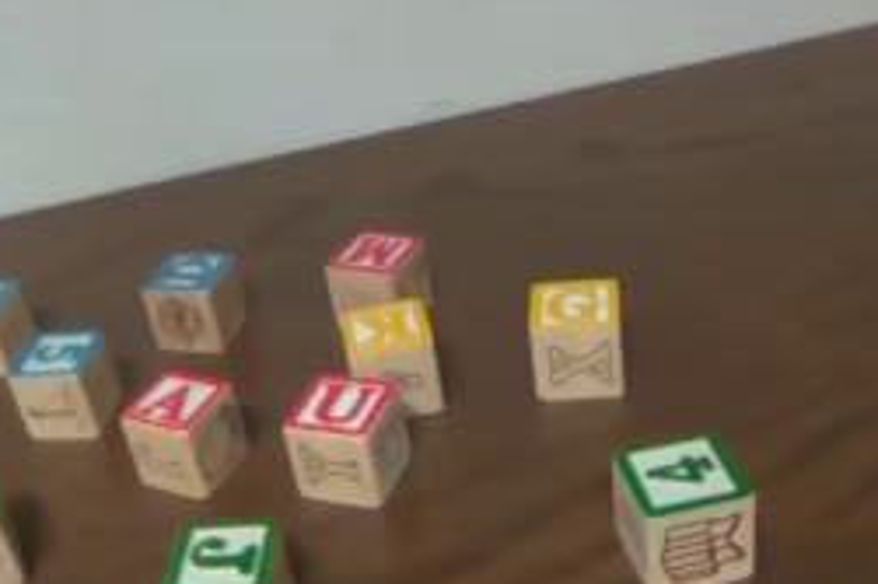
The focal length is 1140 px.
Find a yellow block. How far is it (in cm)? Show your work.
Position in the image: (386, 326)
Endpoints: (343, 337), (429, 321)
Apparent size = sqrt((429 - 343)^2 + (337 - 321)^2) = 87 px
Physical size ≈ 3.1 cm
Distance from the camera = focal length * physical size / apparent size = 1140 * 3.1 / 87 = 40.6 cm
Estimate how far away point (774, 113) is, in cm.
55.5
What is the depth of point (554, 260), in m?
0.48
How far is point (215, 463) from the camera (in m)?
0.39
